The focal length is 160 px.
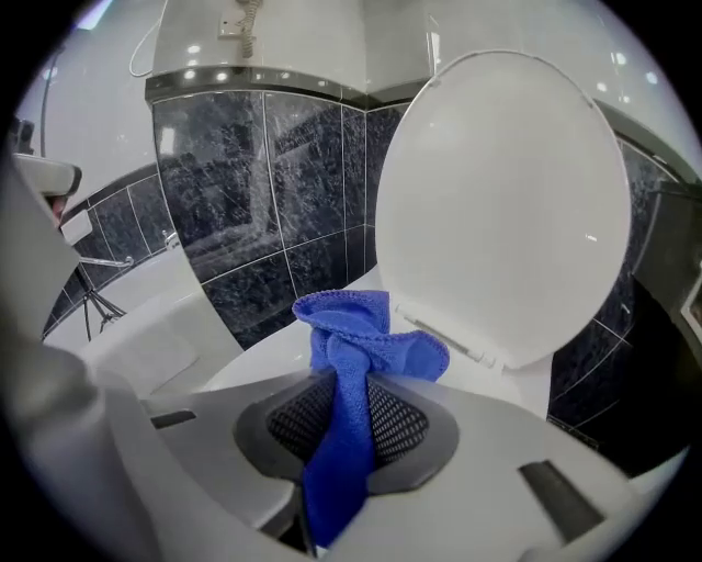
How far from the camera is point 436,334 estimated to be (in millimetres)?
215

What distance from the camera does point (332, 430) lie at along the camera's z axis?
8.9 cm

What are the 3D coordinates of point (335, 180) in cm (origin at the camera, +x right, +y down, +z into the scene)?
(-5.2, -31.5, 45.0)

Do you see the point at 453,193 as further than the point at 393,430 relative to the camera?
Yes

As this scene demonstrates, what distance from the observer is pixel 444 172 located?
181mm

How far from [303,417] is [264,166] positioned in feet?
1.463

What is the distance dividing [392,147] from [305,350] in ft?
1.096

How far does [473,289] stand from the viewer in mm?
192

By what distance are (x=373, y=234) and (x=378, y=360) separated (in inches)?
23.16

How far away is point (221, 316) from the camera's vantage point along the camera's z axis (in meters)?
0.371

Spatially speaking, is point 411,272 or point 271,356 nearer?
point 271,356

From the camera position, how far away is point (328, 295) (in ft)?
0.384

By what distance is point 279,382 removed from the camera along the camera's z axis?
0.252ft

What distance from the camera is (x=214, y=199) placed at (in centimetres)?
26.2

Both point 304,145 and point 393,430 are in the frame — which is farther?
point 304,145

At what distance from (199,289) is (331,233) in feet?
1.385

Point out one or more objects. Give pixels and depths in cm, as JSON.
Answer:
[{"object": "blue cloth", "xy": [353, 344], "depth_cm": 10.0}]

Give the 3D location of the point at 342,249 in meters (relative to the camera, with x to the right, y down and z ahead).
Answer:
(-0.036, -0.130, 0.600)
